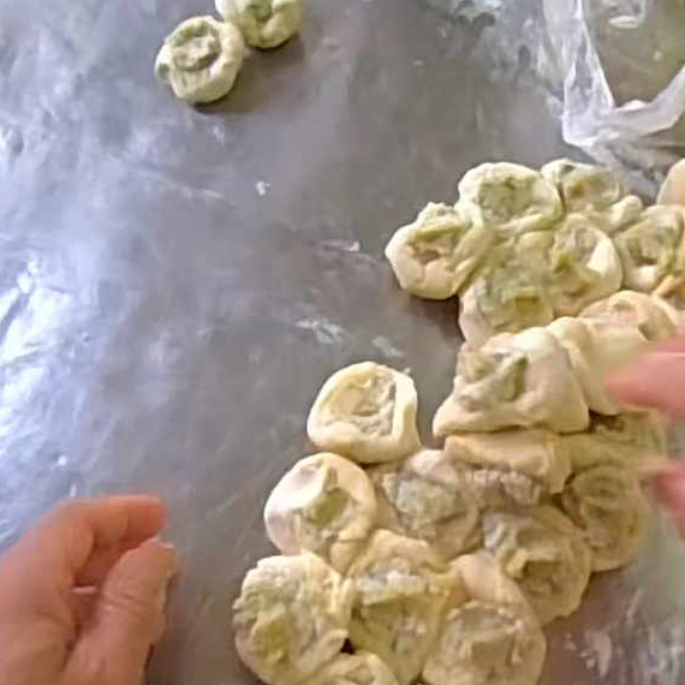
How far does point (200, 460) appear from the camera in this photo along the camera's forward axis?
43.9 centimetres

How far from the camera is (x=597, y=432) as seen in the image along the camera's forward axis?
419 mm

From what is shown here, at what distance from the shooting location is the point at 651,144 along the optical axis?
52.8cm

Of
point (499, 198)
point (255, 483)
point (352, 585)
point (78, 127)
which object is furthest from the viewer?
point (78, 127)

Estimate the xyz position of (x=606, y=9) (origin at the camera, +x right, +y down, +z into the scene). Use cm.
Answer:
(13.7, -17.4, 50.3)

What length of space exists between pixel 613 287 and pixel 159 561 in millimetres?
249

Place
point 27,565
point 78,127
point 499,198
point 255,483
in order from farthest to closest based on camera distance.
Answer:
point 78,127 > point 499,198 > point 255,483 > point 27,565

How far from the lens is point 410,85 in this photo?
0.553 m

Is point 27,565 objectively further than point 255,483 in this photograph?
No

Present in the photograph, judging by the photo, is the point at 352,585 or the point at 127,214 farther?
the point at 127,214

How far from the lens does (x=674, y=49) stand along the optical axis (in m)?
0.483

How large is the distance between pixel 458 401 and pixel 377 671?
111 millimetres

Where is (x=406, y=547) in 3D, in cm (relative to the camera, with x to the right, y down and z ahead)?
(2.6, 8.3, 39.0)

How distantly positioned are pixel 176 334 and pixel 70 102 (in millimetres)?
176

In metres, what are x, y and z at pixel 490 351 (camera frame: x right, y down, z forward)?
(0.062, 0.004, 0.400)

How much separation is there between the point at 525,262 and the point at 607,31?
0.138 meters

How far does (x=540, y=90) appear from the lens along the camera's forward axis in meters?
0.561

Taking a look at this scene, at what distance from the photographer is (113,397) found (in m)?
0.457

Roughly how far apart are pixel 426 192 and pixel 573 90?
9.1cm

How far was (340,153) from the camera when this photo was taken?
528mm

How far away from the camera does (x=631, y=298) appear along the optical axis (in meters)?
0.453

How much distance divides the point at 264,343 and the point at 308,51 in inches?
7.87

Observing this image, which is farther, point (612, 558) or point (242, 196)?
point (242, 196)
